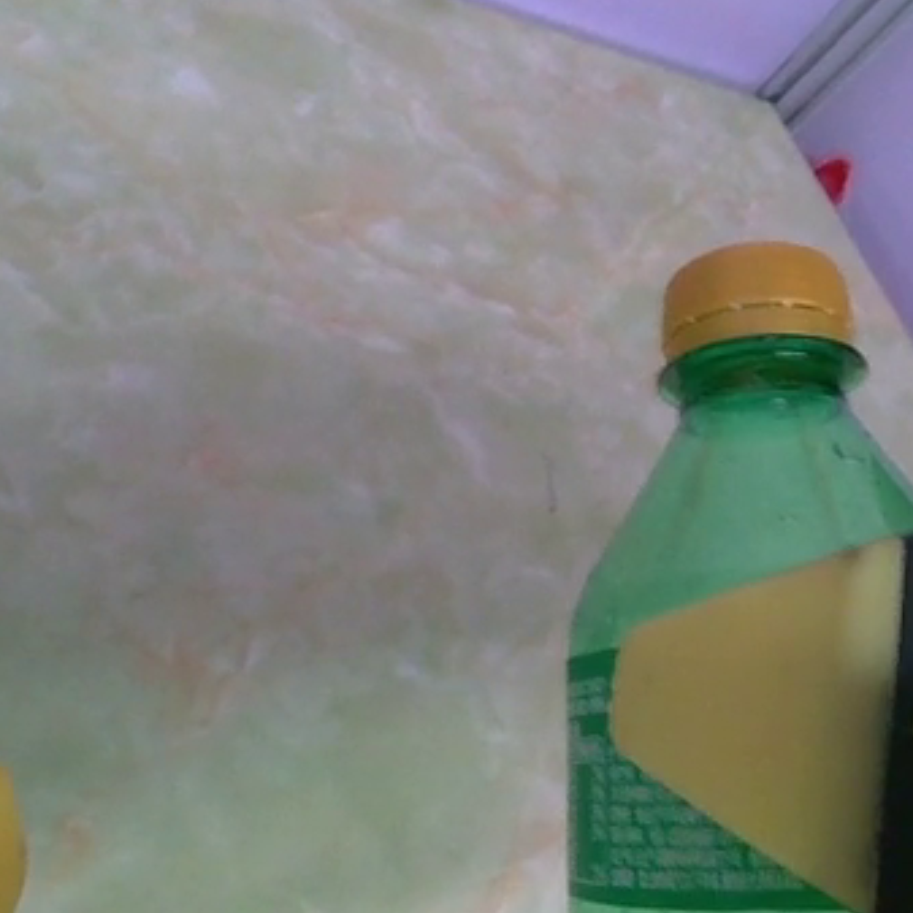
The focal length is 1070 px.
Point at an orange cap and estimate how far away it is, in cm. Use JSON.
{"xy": [740, 291], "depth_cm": 16.1}
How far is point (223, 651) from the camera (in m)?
0.293
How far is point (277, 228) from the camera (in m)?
0.398
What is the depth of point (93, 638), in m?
0.274
